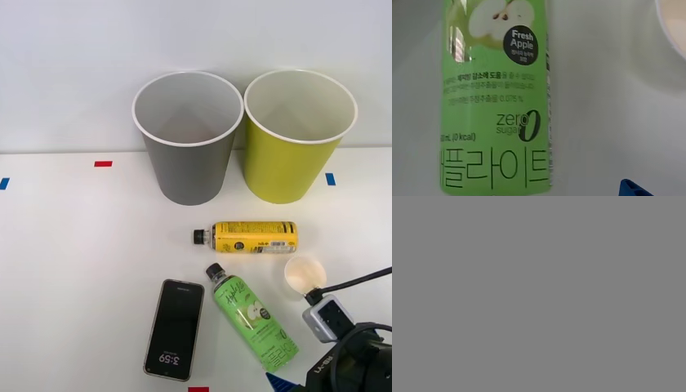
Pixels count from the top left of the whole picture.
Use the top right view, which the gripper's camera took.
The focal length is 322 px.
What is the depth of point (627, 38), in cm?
22.0
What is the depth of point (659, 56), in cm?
21.5
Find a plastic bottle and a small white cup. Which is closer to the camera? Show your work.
Plastic bottle: at (496, 50), depth ≈ 16.3 cm
Small white cup: at (679, 14), depth ≈ 21.8 cm
Comparison: 16.3 < 21.8
Closer: plastic bottle
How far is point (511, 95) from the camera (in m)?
0.16
